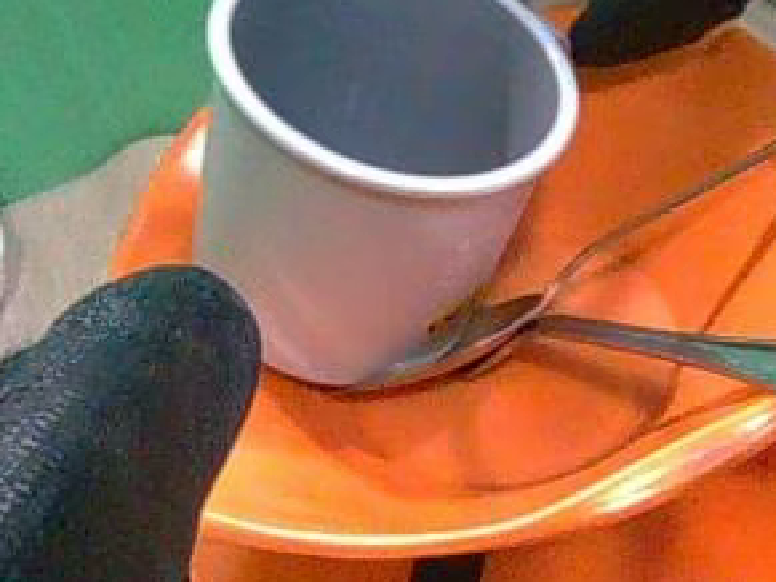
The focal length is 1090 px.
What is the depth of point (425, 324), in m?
0.254
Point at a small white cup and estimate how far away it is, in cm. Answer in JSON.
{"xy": [393, 102], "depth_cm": 28.1}
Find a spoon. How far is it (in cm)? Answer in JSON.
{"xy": [481, 329], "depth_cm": 27.0}
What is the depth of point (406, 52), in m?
0.272
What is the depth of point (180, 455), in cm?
8.4
